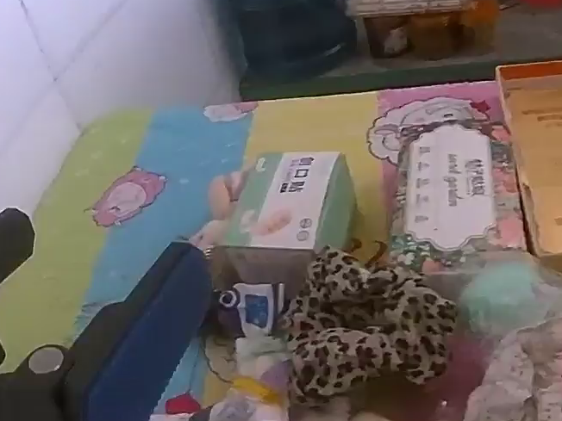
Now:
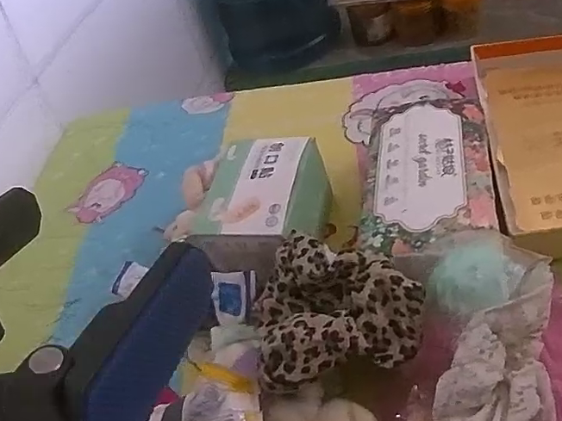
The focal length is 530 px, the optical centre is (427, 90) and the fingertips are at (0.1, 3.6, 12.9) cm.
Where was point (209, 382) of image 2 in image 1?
[240, 395]
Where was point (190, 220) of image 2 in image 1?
[218, 231]
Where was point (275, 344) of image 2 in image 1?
[308, 359]
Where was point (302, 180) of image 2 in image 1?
[332, 195]
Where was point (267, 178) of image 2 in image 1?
[298, 192]
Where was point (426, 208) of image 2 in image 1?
[456, 228]
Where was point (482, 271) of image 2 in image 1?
[515, 292]
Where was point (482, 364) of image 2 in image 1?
[513, 382]
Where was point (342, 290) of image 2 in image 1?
[375, 307]
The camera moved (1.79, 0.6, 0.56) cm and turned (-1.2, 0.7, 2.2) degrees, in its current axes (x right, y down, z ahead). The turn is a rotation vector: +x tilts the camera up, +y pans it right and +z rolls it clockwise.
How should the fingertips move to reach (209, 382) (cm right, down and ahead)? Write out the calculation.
In image 1: (240, 395)
Lens distortion: too large to triangulate
Depth by eye: about 22.0 cm
Right of the camera: about -10.9 cm
Down from the camera: about 14.6 cm
From the fingertips = (right, down, depth) - fingertips = (-10.9, 14.6, 22.0) - (0.1, 3.6, 12.9) = (-11.0, 11.0, 9.1) cm
Between the fingers? no
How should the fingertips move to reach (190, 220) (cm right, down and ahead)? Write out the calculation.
In image 1: (218, 231)
Lens distortion: too large to triangulate
Depth by eye: about 33.0 cm
Right of the camera: about -16.3 cm
Down from the camera: about 8.9 cm
From the fingertips = (right, down, depth) - fingertips = (-16.3, 8.9, 33.0) - (0.1, 3.6, 12.9) = (-16.4, 5.3, 20.1) cm
Between the fingers? no
